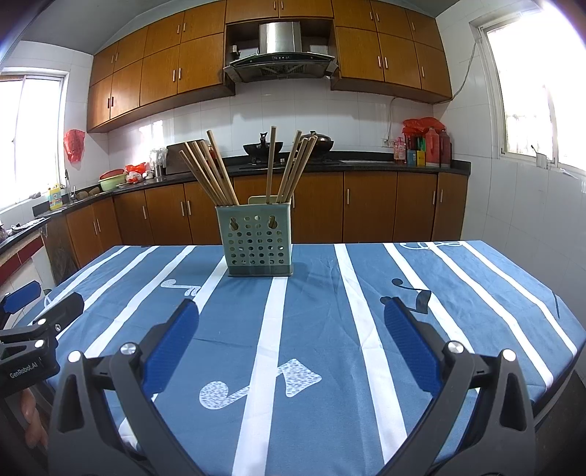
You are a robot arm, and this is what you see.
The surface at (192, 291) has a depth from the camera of 37 cm.
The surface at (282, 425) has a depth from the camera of 16 cm.
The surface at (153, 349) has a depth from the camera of 7 cm.
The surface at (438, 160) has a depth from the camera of 157 cm.
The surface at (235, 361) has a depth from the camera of 23 cm.
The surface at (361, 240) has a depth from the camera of 163 cm.
